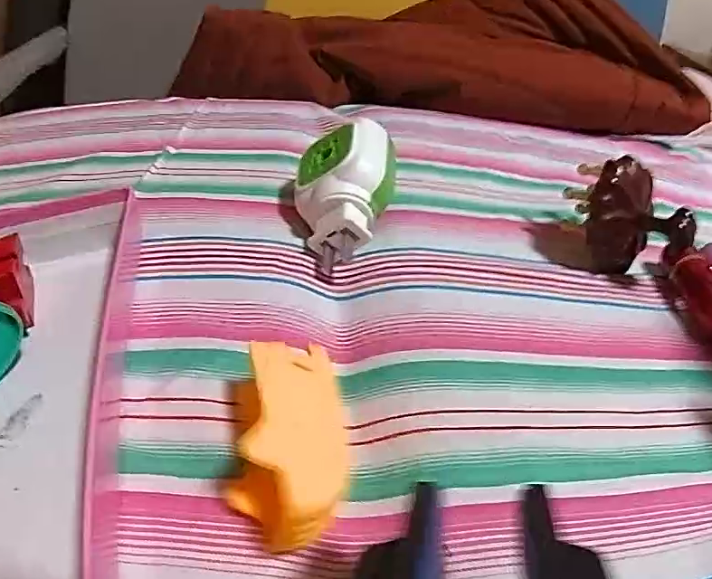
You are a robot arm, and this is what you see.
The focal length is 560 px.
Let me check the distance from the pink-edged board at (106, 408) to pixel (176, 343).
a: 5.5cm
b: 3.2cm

a

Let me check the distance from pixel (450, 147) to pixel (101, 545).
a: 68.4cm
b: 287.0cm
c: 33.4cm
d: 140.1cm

c

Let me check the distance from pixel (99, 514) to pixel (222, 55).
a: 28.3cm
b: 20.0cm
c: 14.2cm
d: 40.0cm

d

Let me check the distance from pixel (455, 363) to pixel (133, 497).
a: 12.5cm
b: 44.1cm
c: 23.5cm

a

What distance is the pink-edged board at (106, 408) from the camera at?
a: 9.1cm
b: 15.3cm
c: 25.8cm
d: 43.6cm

b

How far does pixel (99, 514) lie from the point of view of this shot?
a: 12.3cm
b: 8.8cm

a

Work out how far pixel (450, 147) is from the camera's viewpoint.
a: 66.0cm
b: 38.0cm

b

